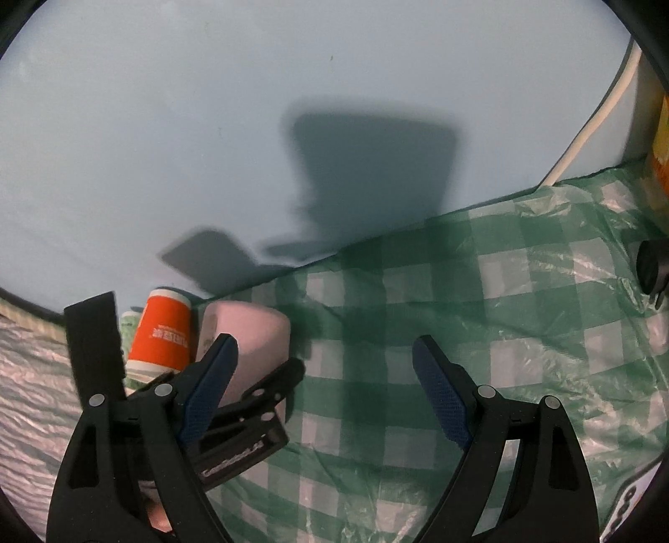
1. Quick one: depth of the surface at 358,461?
0.14 metres
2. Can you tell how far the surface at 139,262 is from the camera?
0.21 metres
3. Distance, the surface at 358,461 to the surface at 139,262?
0.26 metres
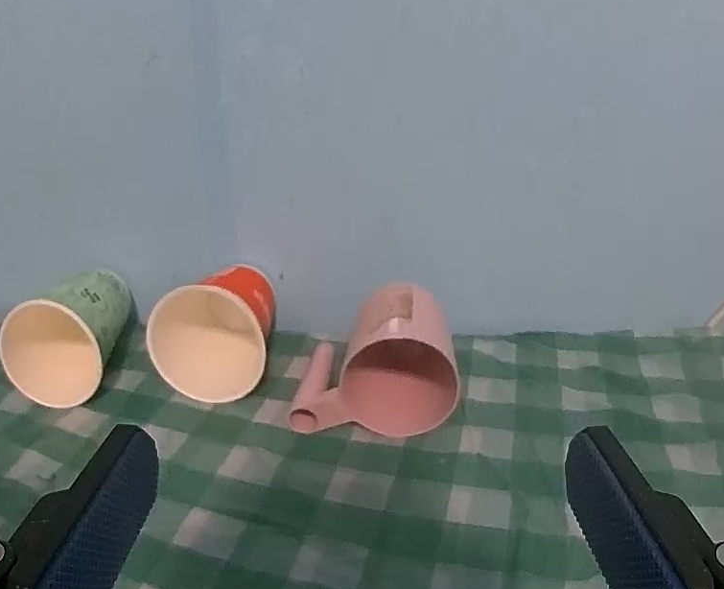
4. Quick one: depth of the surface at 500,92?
0.41 metres
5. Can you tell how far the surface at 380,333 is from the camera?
0.35 metres
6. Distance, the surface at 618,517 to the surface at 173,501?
0.29 metres
